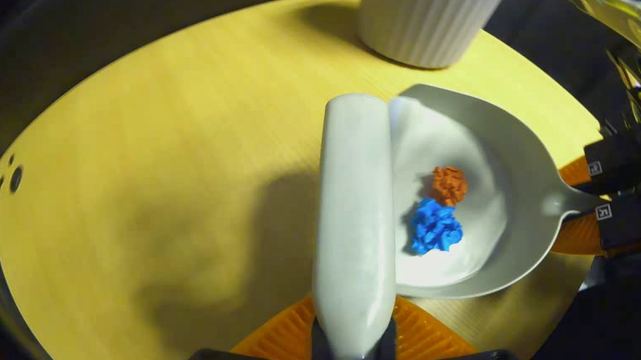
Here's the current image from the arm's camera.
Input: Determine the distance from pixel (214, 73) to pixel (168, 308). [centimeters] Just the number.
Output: 29.8
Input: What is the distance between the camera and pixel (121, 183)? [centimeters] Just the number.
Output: 22.9
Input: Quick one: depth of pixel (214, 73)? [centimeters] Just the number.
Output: 29.3
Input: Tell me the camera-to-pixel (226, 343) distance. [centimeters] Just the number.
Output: 17.4
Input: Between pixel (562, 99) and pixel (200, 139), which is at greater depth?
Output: pixel (562, 99)
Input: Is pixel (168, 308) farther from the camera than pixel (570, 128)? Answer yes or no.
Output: no
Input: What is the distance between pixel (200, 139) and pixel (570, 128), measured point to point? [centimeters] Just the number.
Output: 52.8
